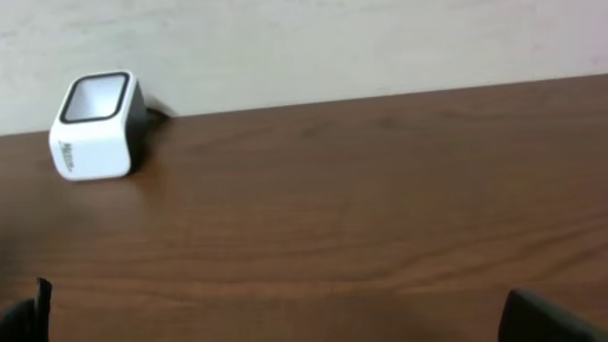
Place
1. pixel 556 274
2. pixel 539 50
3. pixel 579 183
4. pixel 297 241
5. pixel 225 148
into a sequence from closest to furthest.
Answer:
pixel 556 274 < pixel 297 241 < pixel 579 183 < pixel 225 148 < pixel 539 50

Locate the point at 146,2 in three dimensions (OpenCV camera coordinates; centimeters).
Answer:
(-19.2, -20.5, 52.9)

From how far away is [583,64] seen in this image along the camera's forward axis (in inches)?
22.78

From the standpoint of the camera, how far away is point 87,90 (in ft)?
1.627

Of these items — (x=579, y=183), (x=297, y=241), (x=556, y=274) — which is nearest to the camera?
(x=556, y=274)

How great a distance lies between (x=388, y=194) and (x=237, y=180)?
0.149 metres

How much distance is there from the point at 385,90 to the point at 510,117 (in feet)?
0.498

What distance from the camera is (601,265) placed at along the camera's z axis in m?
0.317

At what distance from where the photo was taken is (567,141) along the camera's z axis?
0.457 metres

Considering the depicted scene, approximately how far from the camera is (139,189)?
456 millimetres

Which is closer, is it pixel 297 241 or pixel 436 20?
pixel 297 241

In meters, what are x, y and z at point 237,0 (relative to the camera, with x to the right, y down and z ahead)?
(-0.080, -0.203, 0.531)

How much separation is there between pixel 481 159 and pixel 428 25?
0.646ft

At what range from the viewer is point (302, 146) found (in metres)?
0.500

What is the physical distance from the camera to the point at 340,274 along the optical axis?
1.083ft

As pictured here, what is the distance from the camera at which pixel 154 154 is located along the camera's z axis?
20.45 inches

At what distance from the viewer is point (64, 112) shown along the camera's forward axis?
475mm

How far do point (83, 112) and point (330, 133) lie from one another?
0.903 ft

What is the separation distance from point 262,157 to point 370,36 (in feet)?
0.675

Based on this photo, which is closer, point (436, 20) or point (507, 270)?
point (507, 270)

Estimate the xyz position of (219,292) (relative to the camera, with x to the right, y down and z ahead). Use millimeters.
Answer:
(-62, 89, 325)

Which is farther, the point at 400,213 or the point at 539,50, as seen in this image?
the point at 539,50

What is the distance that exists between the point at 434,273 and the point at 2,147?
575 mm
